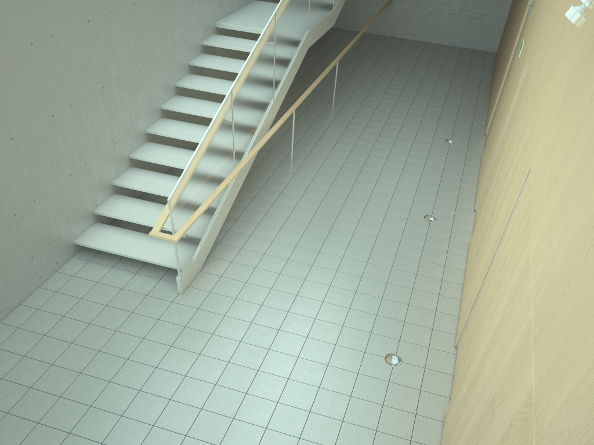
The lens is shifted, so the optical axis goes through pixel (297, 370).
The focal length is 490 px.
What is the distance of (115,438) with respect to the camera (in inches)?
171

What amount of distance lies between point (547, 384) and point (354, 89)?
10.6 meters

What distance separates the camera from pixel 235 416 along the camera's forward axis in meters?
4.59

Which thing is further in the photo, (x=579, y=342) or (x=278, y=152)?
(x=278, y=152)

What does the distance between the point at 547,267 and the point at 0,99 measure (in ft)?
16.1

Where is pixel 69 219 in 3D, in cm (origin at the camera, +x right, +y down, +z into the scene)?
(-271, -179, 586)

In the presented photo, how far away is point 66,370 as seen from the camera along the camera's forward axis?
485 centimetres

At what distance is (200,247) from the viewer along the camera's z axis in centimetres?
591

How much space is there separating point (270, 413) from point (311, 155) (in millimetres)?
5562

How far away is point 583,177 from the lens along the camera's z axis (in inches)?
94.0

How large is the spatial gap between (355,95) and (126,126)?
5.96 m

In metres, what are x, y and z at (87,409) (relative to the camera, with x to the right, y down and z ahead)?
(-1.93, 0.37, 4.55)

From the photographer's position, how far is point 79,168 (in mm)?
5806

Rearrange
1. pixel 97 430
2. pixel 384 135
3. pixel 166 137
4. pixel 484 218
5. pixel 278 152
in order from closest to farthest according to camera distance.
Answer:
pixel 97 430 < pixel 484 218 < pixel 166 137 < pixel 278 152 < pixel 384 135

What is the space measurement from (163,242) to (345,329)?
255 cm

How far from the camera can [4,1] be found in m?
4.34

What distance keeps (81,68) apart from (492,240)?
4777 mm

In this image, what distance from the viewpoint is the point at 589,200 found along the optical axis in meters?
2.21

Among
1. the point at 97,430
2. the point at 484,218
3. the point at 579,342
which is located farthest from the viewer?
the point at 484,218

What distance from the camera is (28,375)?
4787 mm

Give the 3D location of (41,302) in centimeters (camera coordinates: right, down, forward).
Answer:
(-286, -76, 551)

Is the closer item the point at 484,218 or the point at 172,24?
the point at 484,218
